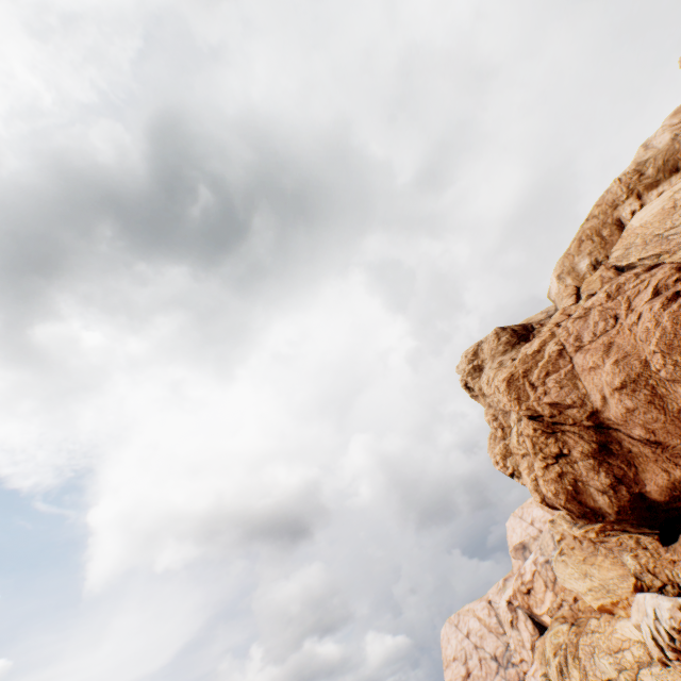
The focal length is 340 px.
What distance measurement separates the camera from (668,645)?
4647 cm

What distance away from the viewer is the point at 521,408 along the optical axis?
24031 millimetres

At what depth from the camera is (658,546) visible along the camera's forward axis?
5012 cm

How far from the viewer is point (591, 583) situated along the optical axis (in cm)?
6147

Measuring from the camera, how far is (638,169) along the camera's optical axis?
95.3ft

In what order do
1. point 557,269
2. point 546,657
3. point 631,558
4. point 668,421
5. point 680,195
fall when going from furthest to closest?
point 546,657 > point 631,558 > point 557,269 > point 680,195 > point 668,421

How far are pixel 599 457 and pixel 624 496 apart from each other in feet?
7.89

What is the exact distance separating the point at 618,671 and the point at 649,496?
198 feet

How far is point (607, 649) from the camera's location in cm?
5647

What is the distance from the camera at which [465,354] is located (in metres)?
40.1

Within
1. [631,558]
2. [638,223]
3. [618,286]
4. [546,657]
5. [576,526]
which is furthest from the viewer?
[546,657]

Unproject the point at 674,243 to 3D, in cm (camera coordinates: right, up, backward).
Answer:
(2047, 597, -2089)

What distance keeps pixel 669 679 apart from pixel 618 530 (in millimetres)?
19016

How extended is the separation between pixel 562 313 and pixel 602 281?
392 cm

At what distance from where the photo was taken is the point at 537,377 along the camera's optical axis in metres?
23.6

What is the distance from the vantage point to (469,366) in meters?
39.1

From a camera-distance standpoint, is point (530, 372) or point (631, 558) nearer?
point (530, 372)

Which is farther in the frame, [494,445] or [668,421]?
[494,445]

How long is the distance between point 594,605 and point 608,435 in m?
64.4

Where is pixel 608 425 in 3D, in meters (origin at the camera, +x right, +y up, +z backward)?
(15.99, -5.05, -20.34)

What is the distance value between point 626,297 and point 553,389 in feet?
22.6

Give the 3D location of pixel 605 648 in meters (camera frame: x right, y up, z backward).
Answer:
(44.20, -51.28, -56.69)

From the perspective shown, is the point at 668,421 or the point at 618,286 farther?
the point at 618,286
